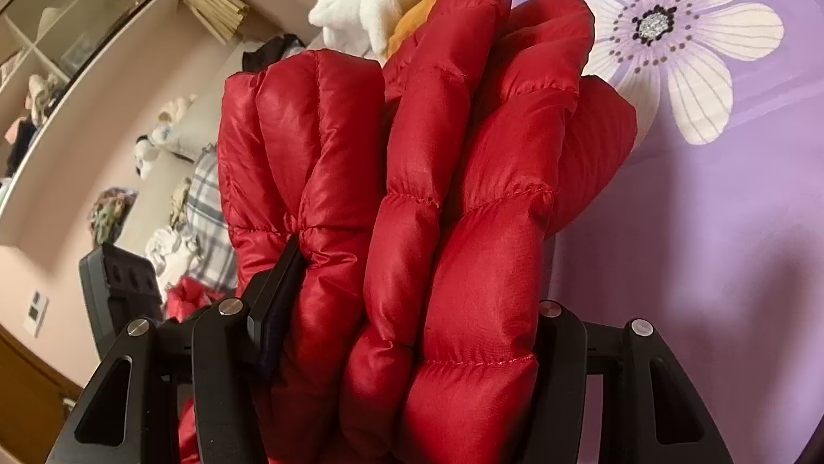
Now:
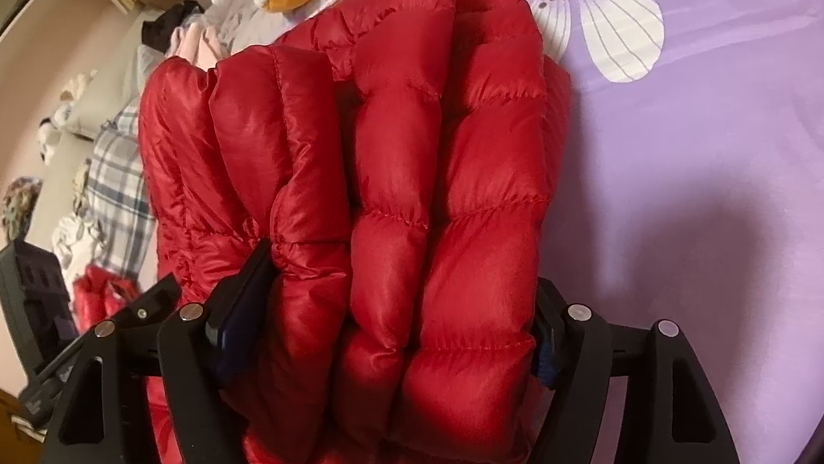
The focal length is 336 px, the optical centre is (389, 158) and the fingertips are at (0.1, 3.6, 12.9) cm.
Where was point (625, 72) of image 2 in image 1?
[701, 135]
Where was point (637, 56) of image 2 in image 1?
[711, 121]
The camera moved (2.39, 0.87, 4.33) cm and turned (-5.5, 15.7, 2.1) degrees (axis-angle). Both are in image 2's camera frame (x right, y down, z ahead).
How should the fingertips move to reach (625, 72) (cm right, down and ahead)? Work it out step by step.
Match in image 1: (701, 135)
Lens distortion: too large to triangulate
Estimated depth ≈ 13.4 cm
Right of the camera ≈ 11.8 cm
Down from the camera ≈ -4.3 cm
Offset = (right, down, depth) - fingertips = (11.8, -4.3, 13.4) - (0.1, 3.6, 12.9) = (11.7, -7.9, 0.5) cm
Would the fingertips close on that exact spot? no
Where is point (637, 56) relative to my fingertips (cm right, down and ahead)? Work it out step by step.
Match in image 1: (711, 121)
Lens distortion: too large to triangulate
Estimated depth ≈ 13.1 cm
Right of the camera ≈ 12.6 cm
Down from the camera ≈ -5.1 cm
Offset = (right, down, depth) - fingertips = (12.6, -5.1, 13.1) - (0.1, 3.6, 12.9) = (12.5, -8.7, 0.2) cm
Would the fingertips close on that exact spot? no
